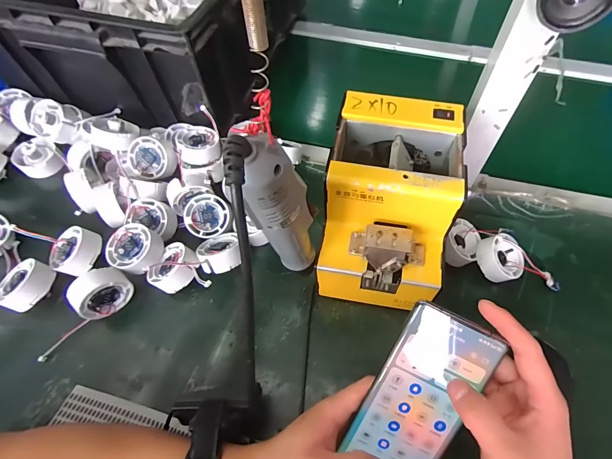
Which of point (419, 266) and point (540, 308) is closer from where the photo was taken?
point (419, 266)

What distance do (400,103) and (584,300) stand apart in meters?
0.318

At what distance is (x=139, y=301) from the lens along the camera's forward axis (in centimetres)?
41.8

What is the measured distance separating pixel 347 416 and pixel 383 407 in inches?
1.18

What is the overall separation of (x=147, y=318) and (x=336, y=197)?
26.0 cm

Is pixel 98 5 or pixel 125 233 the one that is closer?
pixel 125 233

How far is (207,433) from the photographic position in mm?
268

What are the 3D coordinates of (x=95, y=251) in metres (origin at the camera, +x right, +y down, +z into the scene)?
(-0.239, 0.027, 0.417)

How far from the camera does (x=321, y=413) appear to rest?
26.3 centimetres

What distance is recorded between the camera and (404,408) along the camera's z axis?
0.829ft

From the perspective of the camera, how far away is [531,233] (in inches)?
16.37

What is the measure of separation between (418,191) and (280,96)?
0.497 metres

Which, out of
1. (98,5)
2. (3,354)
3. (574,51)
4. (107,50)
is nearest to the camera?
(3,354)

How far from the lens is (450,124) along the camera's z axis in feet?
1.080

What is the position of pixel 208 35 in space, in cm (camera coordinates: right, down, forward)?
(-11.8, -24.0, 44.9)

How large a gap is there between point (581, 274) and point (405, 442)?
0.317m

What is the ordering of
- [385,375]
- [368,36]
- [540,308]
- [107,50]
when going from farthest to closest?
[368,36]
[107,50]
[540,308]
[385,375]

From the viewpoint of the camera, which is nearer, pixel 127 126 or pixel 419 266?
pixel 419 266

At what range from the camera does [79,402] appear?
359 millimetres

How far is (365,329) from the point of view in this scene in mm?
371

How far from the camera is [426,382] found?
24.7cm

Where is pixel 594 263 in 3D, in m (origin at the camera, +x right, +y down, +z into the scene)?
(0.367, 0.043, 0.392)

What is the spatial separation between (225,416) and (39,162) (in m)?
0.460
